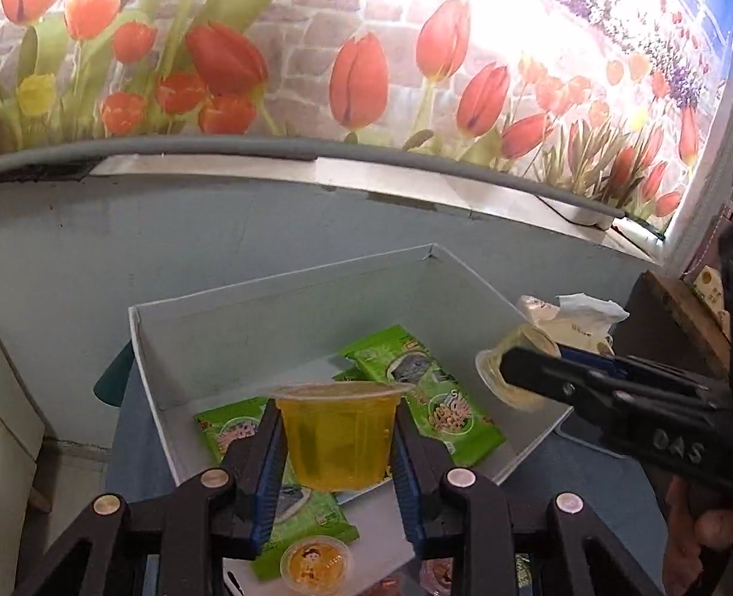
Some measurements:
1. I want to know how far the spot at 532,255 is from the spot at 237,229. (Unit: centimeters) Return JSON.
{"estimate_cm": 42.3}
2. What's the depth of the spot at 117,568 in this frame? (Unit: centimeters) Return JSON.
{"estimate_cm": 4.5}
3. Which one is closer to the lens, the spot at 237,229 or the spot at 430,401, in this image? Return JSON.
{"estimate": "spot at 430,401"}
4. Pick the farther one: the spot at 532,255 or the spot at 137,406. Return JSON.
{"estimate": "spot at 532,255"}
